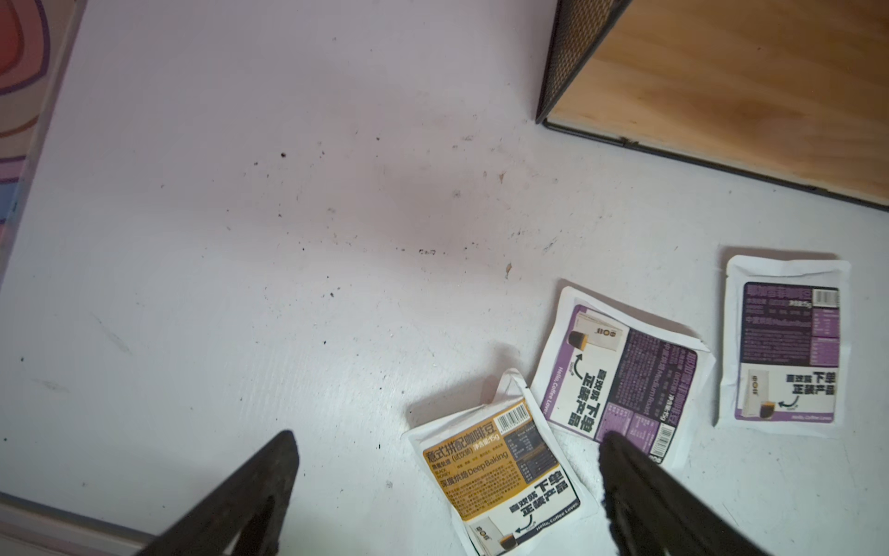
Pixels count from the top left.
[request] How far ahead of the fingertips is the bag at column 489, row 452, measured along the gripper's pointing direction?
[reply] 74 mm
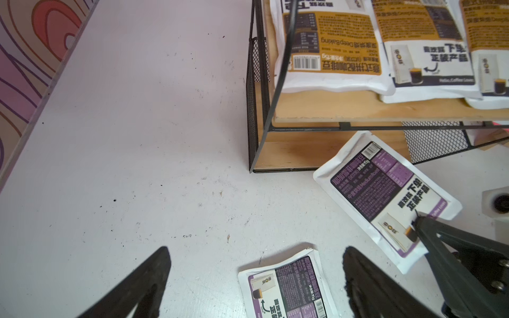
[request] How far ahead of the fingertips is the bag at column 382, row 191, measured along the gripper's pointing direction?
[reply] 101 mm
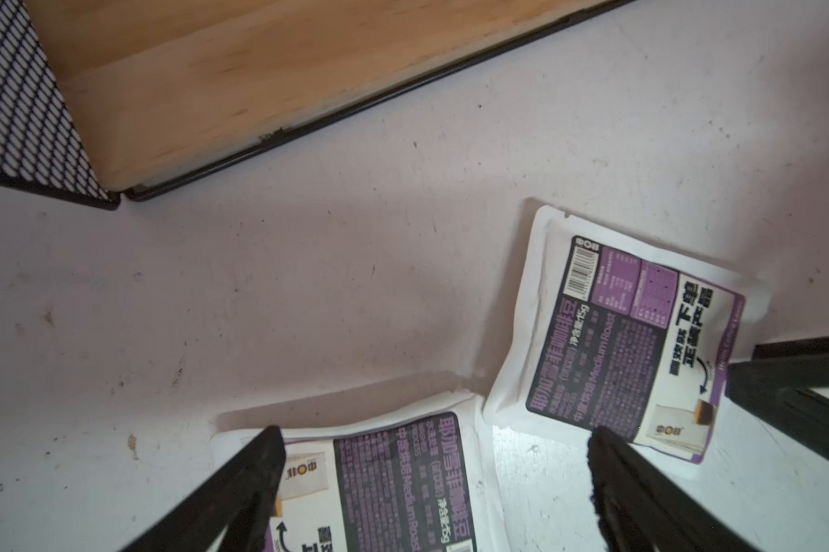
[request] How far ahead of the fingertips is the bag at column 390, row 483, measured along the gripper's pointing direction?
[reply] 20 mm
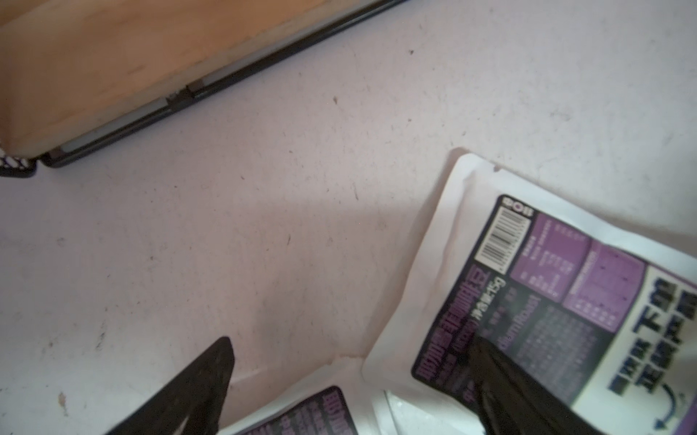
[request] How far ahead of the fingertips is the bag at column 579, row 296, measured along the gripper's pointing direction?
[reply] 6 mm
